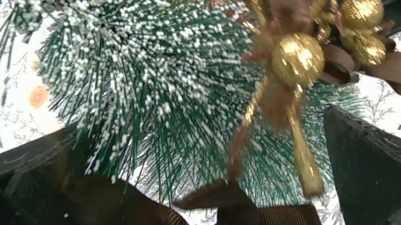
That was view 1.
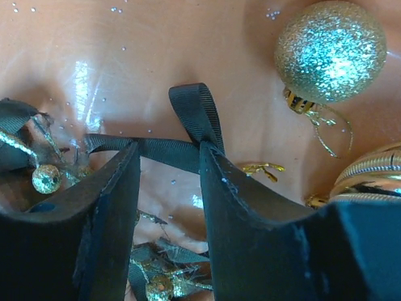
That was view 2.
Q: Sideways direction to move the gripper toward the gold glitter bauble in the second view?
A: right
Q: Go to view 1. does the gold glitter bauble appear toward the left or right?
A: right
